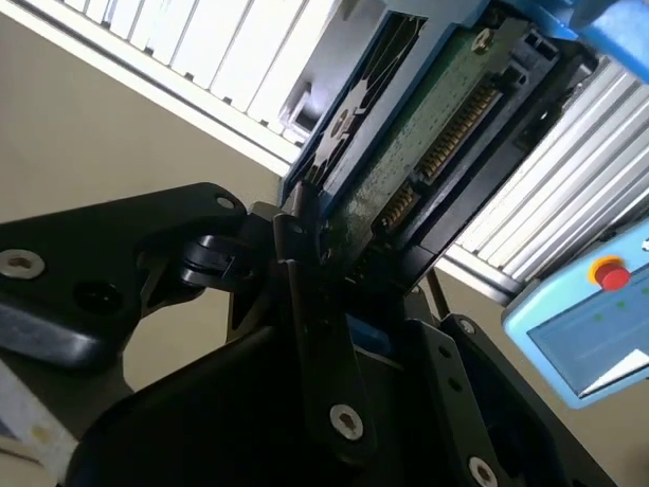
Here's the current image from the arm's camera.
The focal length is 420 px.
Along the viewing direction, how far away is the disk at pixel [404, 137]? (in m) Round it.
0.11 metres or so.
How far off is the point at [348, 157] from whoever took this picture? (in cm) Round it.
It's 13 centimetres away.
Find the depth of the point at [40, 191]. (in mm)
About 1334 millimetres.
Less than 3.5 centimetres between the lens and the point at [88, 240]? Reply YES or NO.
NO
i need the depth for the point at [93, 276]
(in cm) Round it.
About 7 centimetres from the camera.
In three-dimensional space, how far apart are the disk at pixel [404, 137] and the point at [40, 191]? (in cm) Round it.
Close to 155 centimetres.
